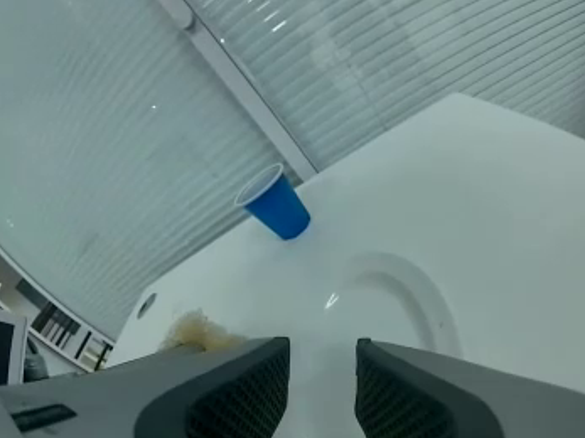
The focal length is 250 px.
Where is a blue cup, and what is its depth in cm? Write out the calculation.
Pixel: (279, 206)
Edges: (261, 221), (294, 188)
Size in pixels = sqrt((294 - 261)^2 + (221 - 188)^2) = 47 px
True size ≈ 5.4 cm
Depth = focal length * true size / size in pixels = 250 * 5.4 / 47 = 28.7 cm
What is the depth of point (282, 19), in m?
0.350
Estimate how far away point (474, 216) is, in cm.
18.1
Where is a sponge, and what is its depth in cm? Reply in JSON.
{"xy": [189, 329], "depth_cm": 17.6}
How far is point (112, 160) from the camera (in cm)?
43.9
